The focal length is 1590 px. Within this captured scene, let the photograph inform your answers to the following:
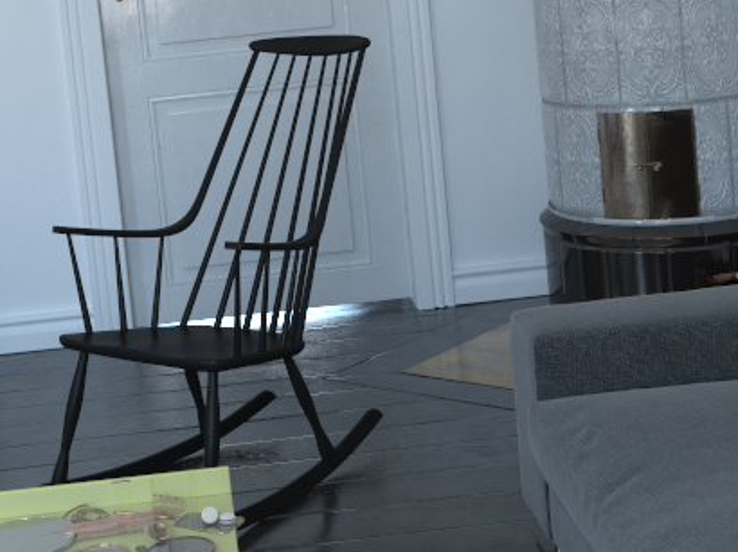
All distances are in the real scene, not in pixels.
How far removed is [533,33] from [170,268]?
1405 mm

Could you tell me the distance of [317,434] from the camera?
377 cm

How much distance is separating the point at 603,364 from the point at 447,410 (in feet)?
3.82

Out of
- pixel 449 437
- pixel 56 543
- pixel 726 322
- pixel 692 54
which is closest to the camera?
pixel 726 322

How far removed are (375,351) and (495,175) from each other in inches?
30.8

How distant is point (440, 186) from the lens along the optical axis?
515 centimetres

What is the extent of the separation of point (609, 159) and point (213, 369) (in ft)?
5.47

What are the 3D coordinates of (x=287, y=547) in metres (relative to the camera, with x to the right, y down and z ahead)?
(-0.18, 0.56, 3.42)

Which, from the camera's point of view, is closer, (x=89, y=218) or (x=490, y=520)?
(x=490, y=520)

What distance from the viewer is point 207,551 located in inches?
401

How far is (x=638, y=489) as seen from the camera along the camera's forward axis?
2624 mm

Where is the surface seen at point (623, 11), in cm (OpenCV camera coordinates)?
(71, -74, 447)

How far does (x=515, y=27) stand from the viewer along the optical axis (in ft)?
16.7

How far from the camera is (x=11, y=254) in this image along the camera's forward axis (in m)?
5.05

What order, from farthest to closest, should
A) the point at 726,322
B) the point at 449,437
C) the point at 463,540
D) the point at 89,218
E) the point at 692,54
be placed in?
1. the point at 89,218
2. the point at 692,54
3. the point at 449,437
4. the point at 463,540
5. the point at 726,322

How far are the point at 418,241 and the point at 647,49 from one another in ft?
3.52

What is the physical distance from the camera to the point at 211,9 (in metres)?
5.01

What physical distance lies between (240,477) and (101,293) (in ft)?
4.67

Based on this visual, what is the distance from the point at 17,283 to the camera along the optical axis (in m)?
5.07

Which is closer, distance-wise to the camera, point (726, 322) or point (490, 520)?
point (726, 322)

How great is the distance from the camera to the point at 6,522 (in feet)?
29.8

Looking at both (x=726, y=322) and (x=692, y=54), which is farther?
(x=692, y=54)

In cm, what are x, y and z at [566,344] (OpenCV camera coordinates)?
(37, 12, 307)
